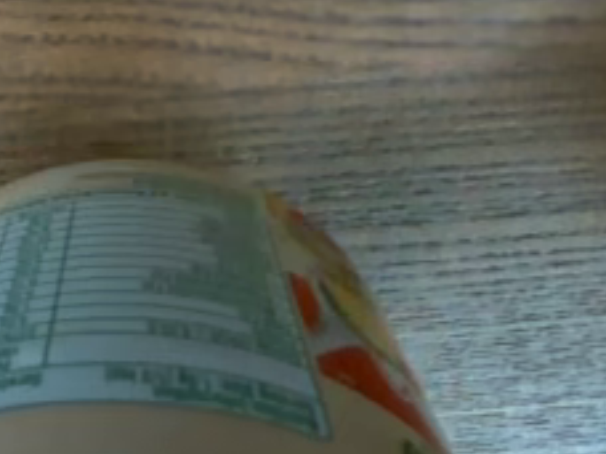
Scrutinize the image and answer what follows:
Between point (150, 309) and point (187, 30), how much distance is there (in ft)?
0.219

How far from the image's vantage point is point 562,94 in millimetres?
145

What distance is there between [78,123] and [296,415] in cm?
7.5

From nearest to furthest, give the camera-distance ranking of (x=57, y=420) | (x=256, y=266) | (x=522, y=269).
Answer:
(x=57, y=420)
(x=256, y=266)
(x=522, y=269)

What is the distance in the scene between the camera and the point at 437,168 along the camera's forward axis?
0.143m

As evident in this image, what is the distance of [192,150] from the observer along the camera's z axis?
0.130 m

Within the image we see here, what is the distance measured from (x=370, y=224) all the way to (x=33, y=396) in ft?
0.295

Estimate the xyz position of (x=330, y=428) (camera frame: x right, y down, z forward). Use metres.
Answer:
(0.002, 0.015, 0.065)

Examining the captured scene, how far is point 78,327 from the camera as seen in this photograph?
0.065m

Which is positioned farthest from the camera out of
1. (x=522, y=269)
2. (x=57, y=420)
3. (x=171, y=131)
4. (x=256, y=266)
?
(x=522, y=269)

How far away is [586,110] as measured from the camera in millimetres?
147

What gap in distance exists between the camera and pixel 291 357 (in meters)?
0.070

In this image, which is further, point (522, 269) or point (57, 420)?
point (522, 269)

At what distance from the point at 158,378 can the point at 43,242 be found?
0.023m

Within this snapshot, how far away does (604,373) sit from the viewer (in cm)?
16.5

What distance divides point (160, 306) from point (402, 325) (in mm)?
87

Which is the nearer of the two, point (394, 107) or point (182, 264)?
point (182, 264)

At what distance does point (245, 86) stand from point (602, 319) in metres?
0.076

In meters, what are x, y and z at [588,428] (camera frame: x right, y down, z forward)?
(0.049, 0.036, 0.168)

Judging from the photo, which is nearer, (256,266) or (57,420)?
(57,420)

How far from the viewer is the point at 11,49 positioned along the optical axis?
0.388 ft

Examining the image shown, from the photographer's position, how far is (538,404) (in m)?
0.163

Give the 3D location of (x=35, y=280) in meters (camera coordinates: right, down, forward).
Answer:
(-0.023, 0.005, 0.072)
